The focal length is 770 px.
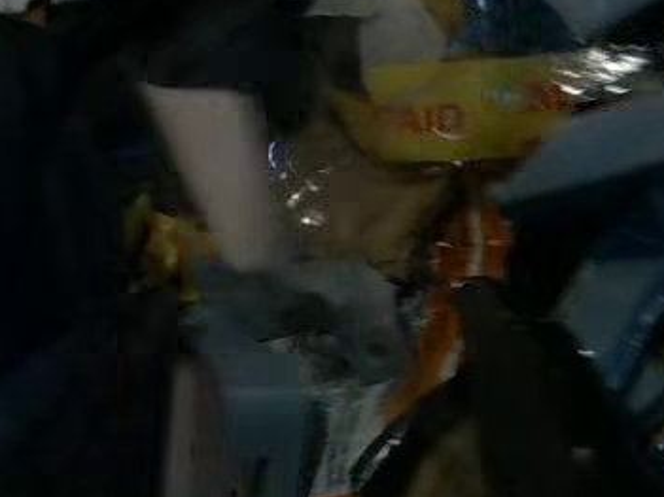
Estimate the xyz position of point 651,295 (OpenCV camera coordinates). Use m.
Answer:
(0.040, 0.006, 0.101)

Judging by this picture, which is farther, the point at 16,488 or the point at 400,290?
the point at 400,290

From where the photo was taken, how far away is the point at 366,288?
11.9cm

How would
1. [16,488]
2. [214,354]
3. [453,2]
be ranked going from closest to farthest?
[16,488] → [214,354] → [453,2]

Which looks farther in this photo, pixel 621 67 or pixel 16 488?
pixel 621 67

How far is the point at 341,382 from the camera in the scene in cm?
11.6

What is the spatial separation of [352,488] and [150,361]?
4.0 cm

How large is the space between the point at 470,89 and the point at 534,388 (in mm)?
57

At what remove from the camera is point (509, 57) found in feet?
0.413

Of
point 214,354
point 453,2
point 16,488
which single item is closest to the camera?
point 16,488

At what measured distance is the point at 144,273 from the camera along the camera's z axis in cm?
12.4

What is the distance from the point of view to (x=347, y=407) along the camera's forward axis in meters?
0.114

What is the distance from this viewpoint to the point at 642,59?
0.395 feet

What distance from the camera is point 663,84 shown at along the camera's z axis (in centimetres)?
11.6

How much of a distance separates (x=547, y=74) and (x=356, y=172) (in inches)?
1.32

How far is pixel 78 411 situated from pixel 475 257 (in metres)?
0.063

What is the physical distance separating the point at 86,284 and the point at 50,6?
5.94 inches

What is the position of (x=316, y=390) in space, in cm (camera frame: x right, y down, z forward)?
(-0.2, 2.0, 11.2)

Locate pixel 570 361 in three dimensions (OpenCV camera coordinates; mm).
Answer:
(25, 12, 86)

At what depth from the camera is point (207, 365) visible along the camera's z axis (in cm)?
9.6

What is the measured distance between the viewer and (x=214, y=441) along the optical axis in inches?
3.49
